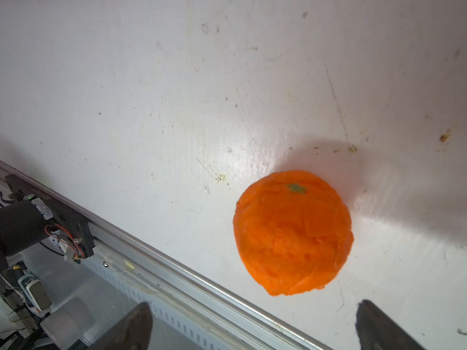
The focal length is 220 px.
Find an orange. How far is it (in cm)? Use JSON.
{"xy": [291, 221], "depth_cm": 10.0}
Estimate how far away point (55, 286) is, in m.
0.530
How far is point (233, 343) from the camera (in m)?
0.248
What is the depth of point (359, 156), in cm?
11.6
